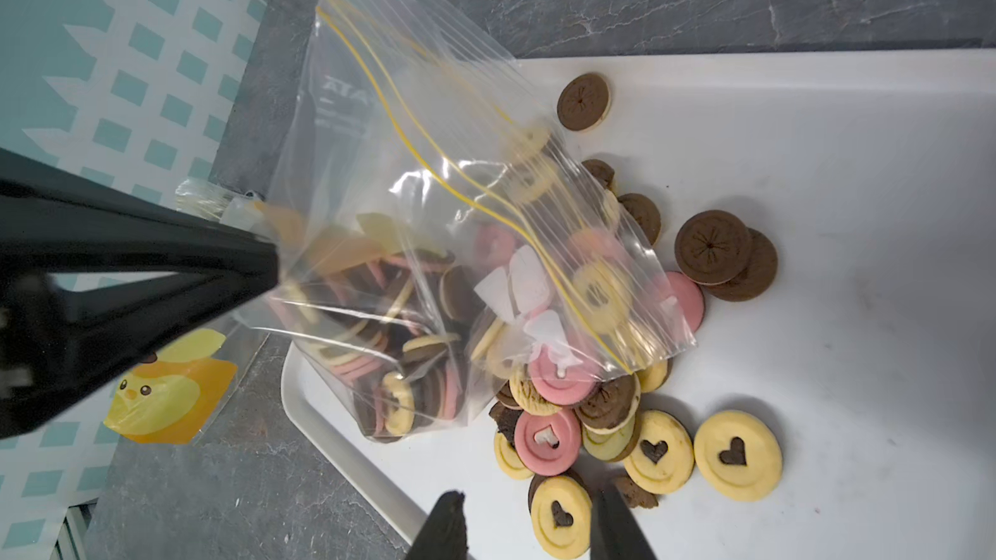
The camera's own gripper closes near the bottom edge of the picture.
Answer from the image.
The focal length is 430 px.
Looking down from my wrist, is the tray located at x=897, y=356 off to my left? No
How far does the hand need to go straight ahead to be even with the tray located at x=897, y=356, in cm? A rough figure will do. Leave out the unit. 6
